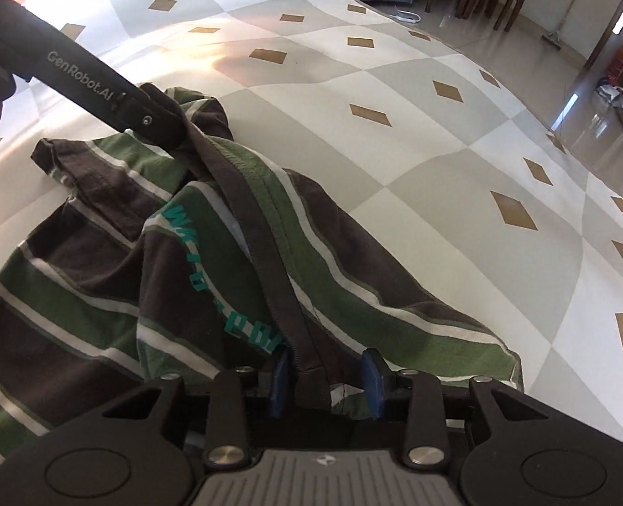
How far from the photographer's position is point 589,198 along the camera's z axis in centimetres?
40.4

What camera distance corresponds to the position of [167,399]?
7.4cm

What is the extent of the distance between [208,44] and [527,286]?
18.80 inches

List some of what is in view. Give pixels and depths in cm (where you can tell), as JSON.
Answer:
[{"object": "brown collar band", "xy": [273, 255]}, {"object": "checkered table cover", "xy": [459, 140], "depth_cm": 36.7}]

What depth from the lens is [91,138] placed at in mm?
247

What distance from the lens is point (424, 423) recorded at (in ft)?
0.214

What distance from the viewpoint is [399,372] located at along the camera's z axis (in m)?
0.098

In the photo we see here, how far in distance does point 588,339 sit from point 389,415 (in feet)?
0.766

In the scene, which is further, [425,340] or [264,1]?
[264,1]

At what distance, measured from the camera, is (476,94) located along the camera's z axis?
1.499 ft

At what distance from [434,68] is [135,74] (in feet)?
1.433

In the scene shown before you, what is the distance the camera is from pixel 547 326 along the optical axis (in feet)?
0.671

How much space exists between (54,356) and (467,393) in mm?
194

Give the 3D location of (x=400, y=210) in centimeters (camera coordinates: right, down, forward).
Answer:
(6.5, -3.2, 24.1)

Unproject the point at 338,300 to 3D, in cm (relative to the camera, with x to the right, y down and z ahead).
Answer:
(1.1, 1.9, 13.7)

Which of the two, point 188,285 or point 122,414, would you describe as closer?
point 122,414

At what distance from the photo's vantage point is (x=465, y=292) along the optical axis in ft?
0.690

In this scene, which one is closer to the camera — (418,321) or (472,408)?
(472,408)
